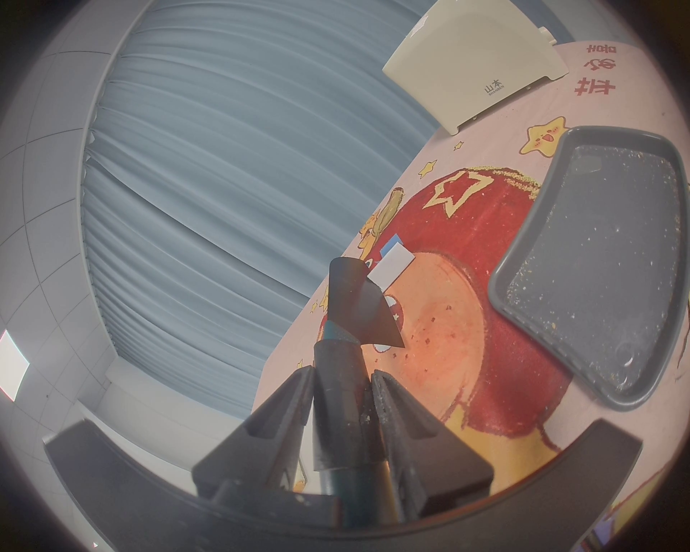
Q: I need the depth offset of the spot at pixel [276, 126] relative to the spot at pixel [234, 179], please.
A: About -14.0 centimetres.
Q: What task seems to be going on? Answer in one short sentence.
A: A gripper seems to be holding a dark brush-like or scraper-like tool, perhaps to clean crumbs off a surface.
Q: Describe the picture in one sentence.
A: A gripper holds a dark tool over a table with a colourful cartoon cover, where a crumb-strewn tray and a cream toaster-like appliance sit near a pleated curtain.
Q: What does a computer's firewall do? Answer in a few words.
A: Filters network traffic
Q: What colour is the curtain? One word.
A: Blue
